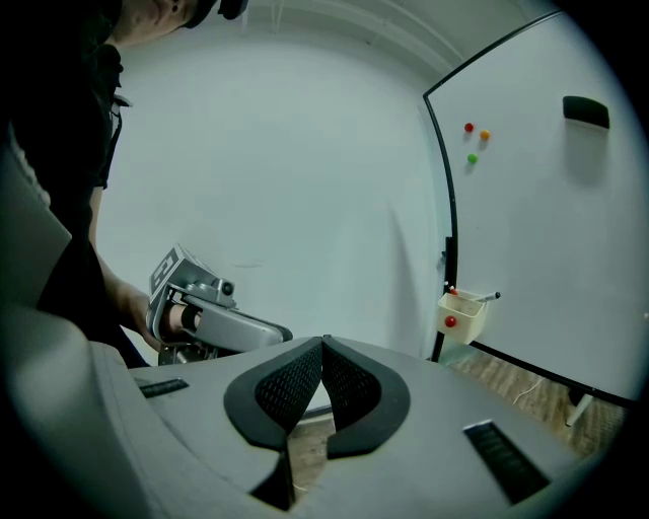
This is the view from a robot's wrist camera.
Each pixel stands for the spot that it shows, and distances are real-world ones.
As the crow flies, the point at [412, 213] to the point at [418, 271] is 15.3 inches.
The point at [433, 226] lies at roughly 38.7 inches from the camera.
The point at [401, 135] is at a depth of 34.3 inches.
